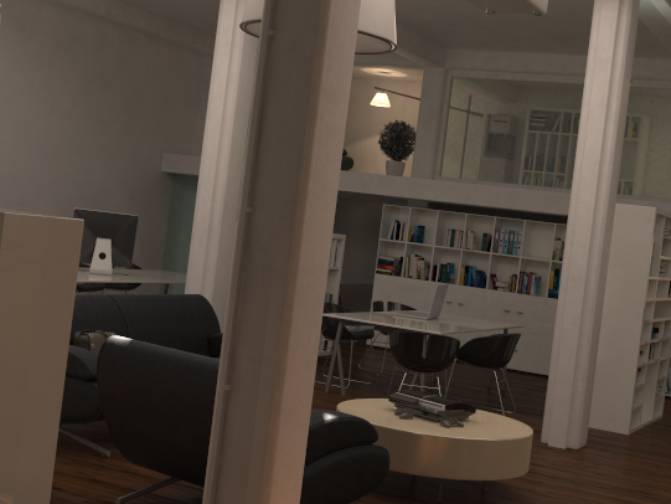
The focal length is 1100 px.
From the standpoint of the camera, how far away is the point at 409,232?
18937mm

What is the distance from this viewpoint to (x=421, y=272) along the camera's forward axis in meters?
18.7

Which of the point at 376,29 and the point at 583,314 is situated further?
the point at 583,314

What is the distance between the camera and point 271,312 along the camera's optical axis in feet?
19.1

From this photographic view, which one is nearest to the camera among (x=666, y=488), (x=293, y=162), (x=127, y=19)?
(x=293, y=162)

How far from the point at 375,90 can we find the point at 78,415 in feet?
53.9

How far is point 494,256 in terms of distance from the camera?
18.3 m

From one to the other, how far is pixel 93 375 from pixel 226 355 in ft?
10.3

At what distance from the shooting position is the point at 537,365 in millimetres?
17714

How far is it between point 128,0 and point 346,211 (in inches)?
303

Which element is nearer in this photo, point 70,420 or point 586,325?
point 70,420

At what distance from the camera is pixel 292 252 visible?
580 cm

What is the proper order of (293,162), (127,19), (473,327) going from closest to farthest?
1. (293,162)
2. (473,327)
3. (127,19)

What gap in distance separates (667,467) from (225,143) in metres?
6.44

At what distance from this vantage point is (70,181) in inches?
737

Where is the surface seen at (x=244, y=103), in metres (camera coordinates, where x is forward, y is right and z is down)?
(13.79, -1.12, -1.85)

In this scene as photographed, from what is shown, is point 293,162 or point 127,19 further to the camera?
point 127,19

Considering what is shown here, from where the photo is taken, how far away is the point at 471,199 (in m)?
17.9

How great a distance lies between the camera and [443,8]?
1574 centimetres

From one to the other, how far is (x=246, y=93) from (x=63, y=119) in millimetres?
5711

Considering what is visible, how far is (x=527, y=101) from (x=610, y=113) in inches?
288

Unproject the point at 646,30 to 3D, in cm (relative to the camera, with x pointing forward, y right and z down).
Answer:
(1539, 444, -316)

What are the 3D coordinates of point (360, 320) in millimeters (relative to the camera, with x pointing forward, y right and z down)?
(13198, 302, 823)
